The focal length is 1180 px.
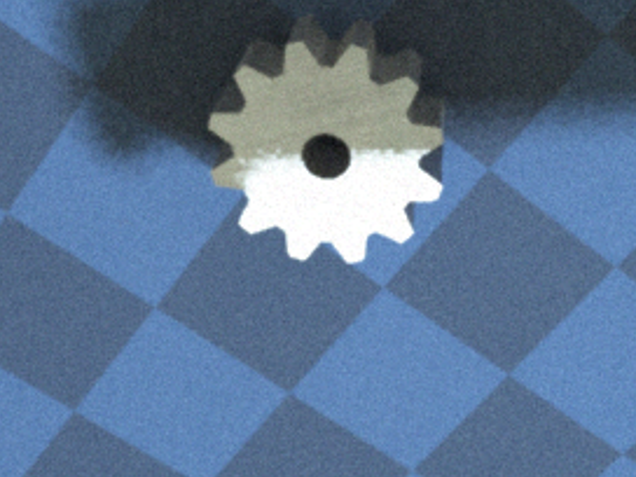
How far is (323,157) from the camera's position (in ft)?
0.649

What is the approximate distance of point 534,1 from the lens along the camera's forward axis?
187 mm

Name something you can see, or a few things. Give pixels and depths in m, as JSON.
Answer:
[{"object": "gear", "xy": [319, 171], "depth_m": 0.193}]

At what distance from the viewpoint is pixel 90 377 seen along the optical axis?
0.229m

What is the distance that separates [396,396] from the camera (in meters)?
0.224

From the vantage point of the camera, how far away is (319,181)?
19.0 centimetres

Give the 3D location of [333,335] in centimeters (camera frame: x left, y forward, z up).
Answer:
(-0.3, 21.9, -1.8)

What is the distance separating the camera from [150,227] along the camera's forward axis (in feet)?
0.699

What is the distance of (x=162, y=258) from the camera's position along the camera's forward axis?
0.707ft

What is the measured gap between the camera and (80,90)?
0.203m
